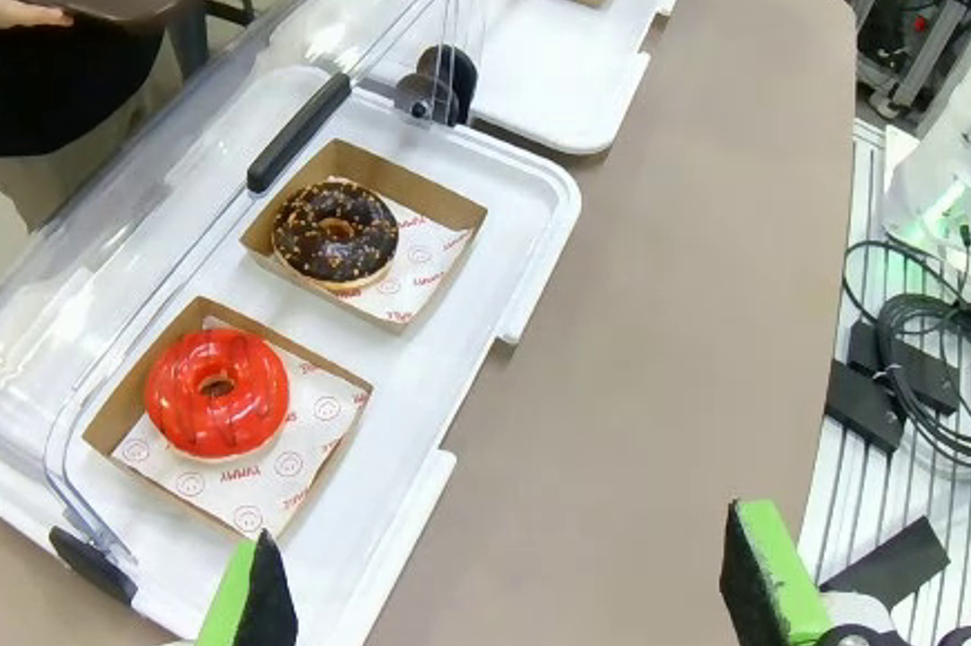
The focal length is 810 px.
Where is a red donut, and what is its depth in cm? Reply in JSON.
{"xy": [219, 390], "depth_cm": 50.6}
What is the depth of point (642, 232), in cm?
66.7
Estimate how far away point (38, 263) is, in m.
0.383
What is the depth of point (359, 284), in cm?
57.7
